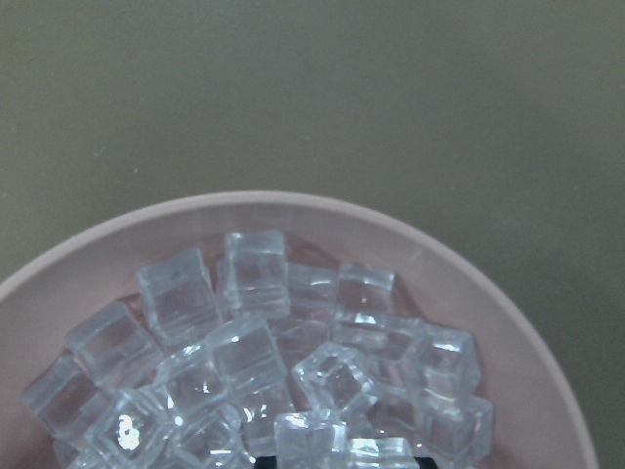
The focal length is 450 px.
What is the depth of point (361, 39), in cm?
24.6
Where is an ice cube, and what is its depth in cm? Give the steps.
Location: (311, 437)
Edge pixels: (275, 439), (345, 439)
Size in pixels = 345 - 275 = 70 px
Real size ≈ 2.4 cm
Distance from the camera = focal length * real size / size in pixels = 450 * 2.4 / 70 = 15.4 cm
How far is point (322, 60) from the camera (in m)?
0.241
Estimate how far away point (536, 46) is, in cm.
26.1
